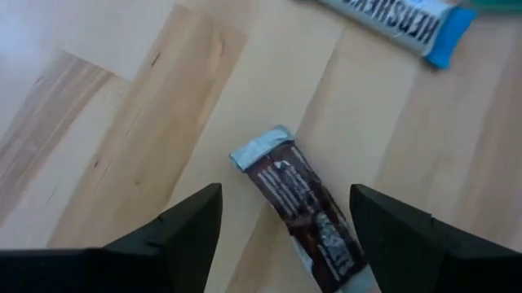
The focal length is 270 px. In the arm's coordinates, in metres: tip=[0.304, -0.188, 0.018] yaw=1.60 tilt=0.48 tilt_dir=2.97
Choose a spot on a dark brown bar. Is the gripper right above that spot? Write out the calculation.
Dark brown bar: pixel (306, 220)
Going straight down, the gripper lands at: (283, 193)
Error right in the image ≈ 0.011 m
Error up in the image ≈ -0.012 m
Image right, in the arm's axes = (cos(yaw), sin(yaw)) = (cos(1.60), sin(1.60)) = (-0.029, 1.000)
Image up, in the arm's axes = (-sin(yaw), cos(yaw)) = (-1.000, -0.029)
Move = error right · image right + error up · image up = 0.011 · (-0.029, 1.000) + (-0.012) · (-1.000, -0.029) = (0.012, 0.011) m
Target = tip + move = (0.304, -0.188) + (0.012, 0.011) = (0.316, -0.177) m
Length of the move = √(0.012² + 0.011²) = 0.016 m
Lined up (within 0.02 m)? 0.016 < 0.02, so yes
